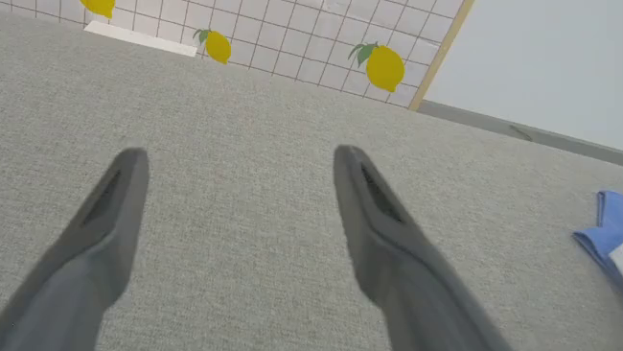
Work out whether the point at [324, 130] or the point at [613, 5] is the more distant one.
point at [613, 5]
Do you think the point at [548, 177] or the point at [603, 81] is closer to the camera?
point at [548, 177]
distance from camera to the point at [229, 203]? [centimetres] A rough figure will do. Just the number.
27
